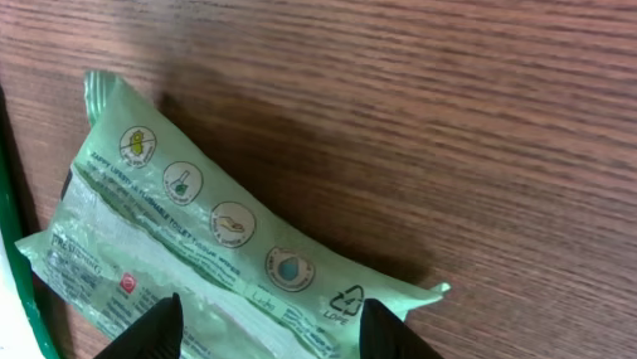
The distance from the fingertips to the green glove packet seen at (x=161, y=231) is 4.2 cm.
